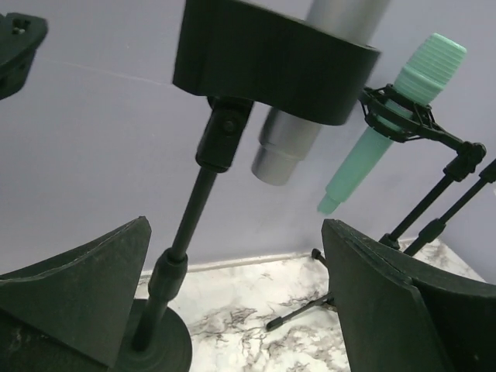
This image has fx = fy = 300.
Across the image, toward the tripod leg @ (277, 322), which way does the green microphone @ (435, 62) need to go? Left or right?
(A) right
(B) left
(B) left
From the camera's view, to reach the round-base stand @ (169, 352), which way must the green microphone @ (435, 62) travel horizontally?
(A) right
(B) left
(B) left
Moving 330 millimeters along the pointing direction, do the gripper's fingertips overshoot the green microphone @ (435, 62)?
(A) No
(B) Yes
(B) Yes
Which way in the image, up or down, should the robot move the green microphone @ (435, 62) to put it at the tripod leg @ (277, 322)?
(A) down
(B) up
(A) down
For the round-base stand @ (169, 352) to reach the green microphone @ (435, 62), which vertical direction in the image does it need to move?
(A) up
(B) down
(A) up
